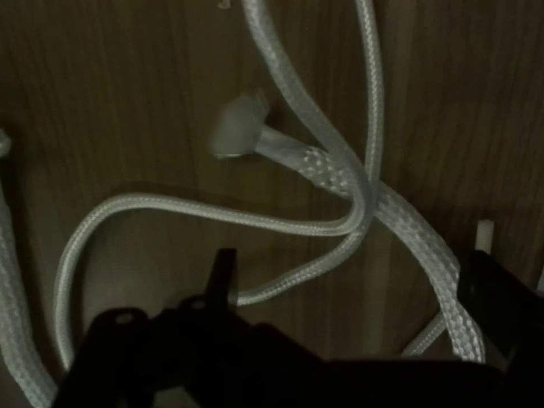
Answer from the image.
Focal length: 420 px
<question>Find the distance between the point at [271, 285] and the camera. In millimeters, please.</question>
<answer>200 mm</answer>
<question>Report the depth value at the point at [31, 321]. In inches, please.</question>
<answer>8.1 in</answer>
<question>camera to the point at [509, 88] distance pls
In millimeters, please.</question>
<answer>171 mm</answer>
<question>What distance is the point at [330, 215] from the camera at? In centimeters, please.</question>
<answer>18.9 cm</answer>
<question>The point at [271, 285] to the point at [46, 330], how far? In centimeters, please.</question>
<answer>11.5 cm</answer>
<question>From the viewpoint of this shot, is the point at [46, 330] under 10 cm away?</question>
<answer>no</answer>
